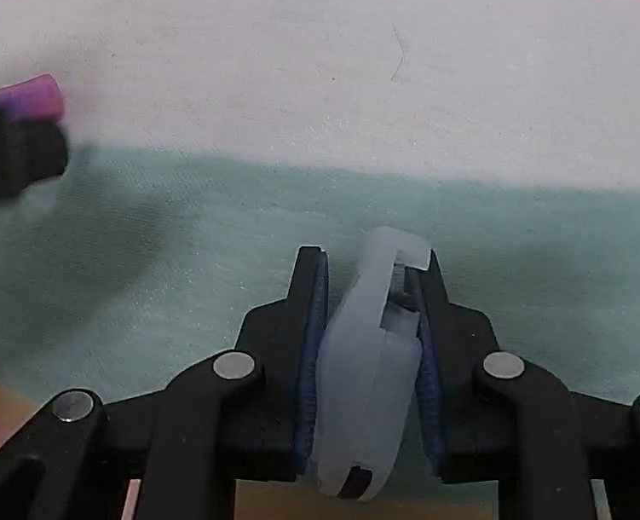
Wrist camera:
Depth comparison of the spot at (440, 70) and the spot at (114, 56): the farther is the spot at (114, 56).
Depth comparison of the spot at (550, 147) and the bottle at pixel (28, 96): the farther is the bottle at pixel (28, 96).
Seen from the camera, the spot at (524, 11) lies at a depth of 15 centimetres.
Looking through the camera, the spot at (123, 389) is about 14 centimetres away.
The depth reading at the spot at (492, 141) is 14 centimetres.
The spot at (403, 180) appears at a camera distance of 14 centimetres.
